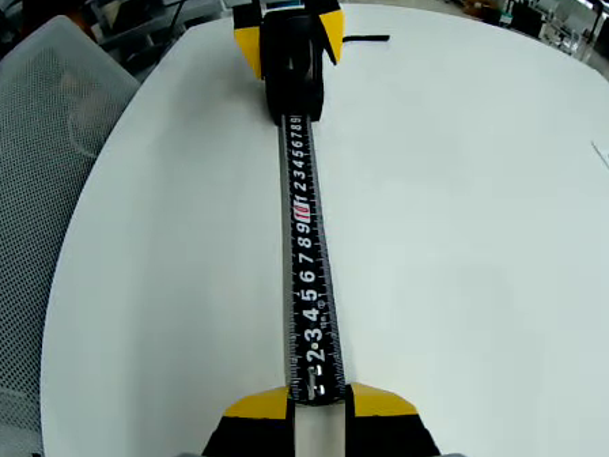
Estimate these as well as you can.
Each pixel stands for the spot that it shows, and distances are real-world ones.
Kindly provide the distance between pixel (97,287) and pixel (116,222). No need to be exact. Approximately 5 centimeters.
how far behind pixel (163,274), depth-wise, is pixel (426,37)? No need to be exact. Approximately 18 centimeters.
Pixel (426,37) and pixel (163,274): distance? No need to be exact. Approximately 46 centimeters.
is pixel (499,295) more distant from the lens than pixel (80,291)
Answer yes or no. No.
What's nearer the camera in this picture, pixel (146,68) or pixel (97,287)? Pixel (97,287).
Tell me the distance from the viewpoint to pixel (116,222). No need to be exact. Approximately 19 centimeters.
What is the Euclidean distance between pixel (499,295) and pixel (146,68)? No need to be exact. Approximately 159 centimeters.
